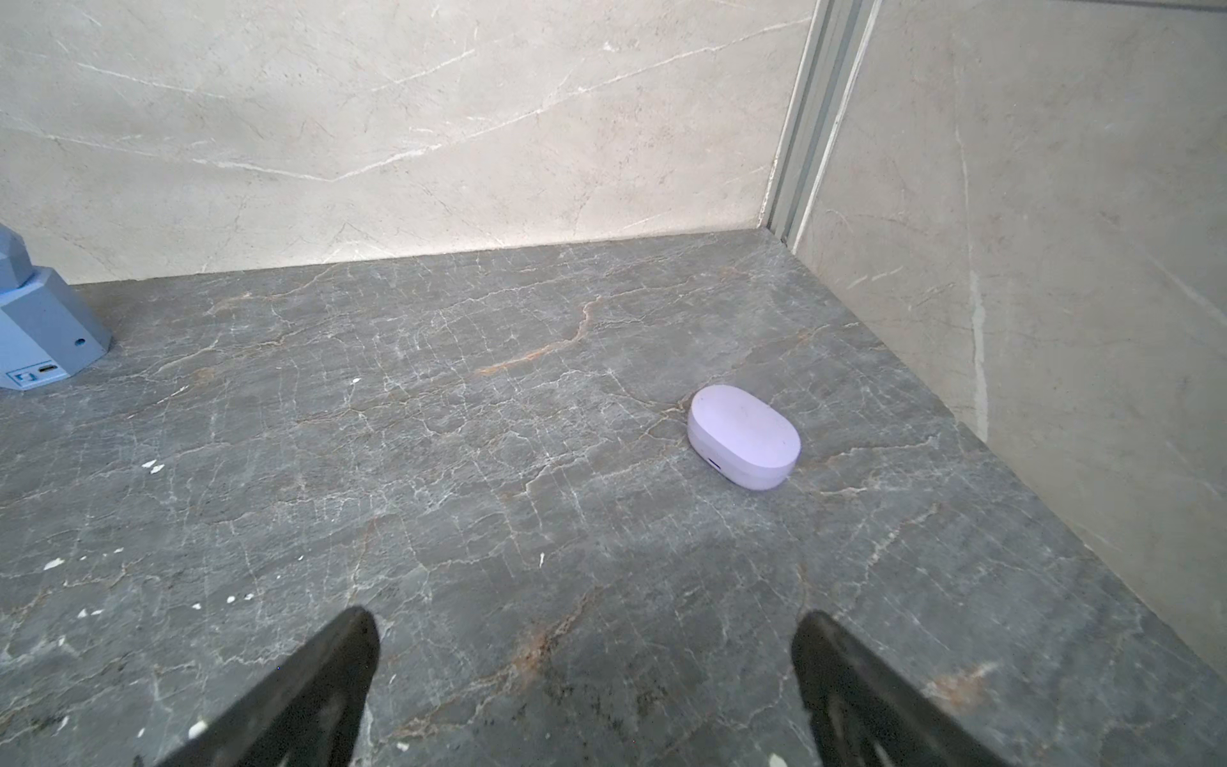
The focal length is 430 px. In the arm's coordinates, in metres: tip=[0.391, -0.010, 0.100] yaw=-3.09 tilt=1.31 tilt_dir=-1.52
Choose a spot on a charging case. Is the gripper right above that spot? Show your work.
Charging case: at (743, 438)
Where the gripper would land: (583, 736)
Gap right in the image: about 0.083 m
Gap up in the image: about 0.110 m
Image right, in the arm's axes = (cos(yaw), sin(yaw)) = (cos(-3.09), sin(-3.09)) = (-0.999, -0.052)
Image up, in the arm's axes = (-sin(yaw), cos(yaw)) = (0.052, -0.999)
Move = gap right * image right + gap up * image up = 0.083 * (-0.999, -0.052) + 0.110 * (0.052, -0.999) = (-0.077, -0.114) m
New position = tip + move = (0.391, -0.010) + (-0.077, -0.114) = (0.314, -0.124) m
Distance to move = sqrt((-0.077)^2 + (-0.114)^2) = 0.138 m
Lined up (within 0.02 m)? 0.138 >= 0.02, so no
